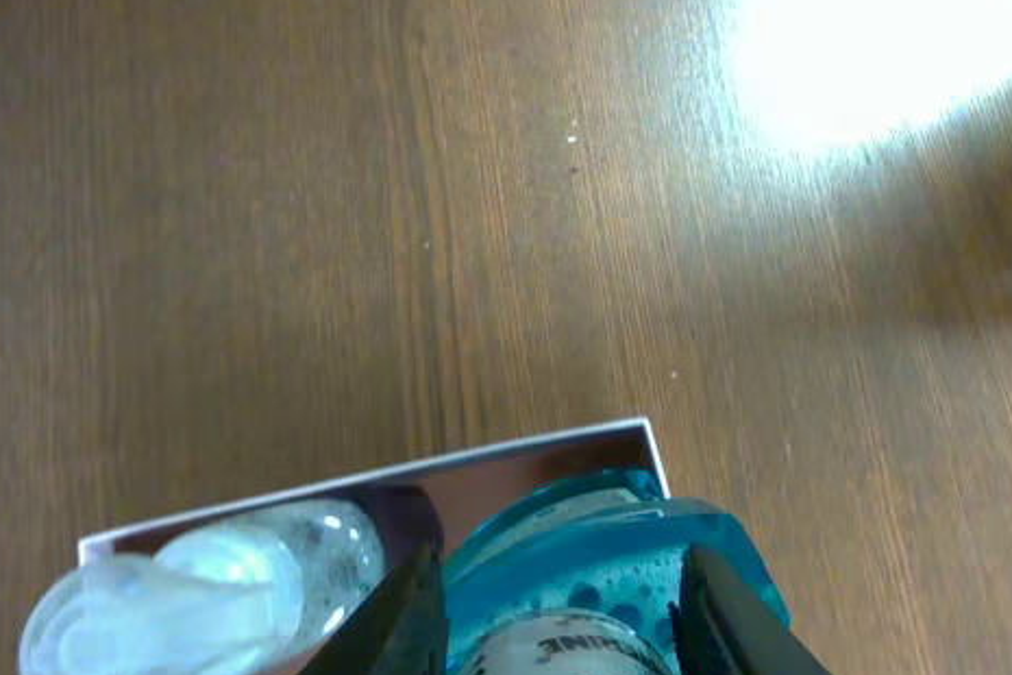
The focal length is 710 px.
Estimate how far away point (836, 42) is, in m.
0.348
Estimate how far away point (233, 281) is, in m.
0.341
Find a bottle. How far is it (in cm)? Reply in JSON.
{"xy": [149, 626], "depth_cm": 15.1}
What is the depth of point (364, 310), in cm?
33.4
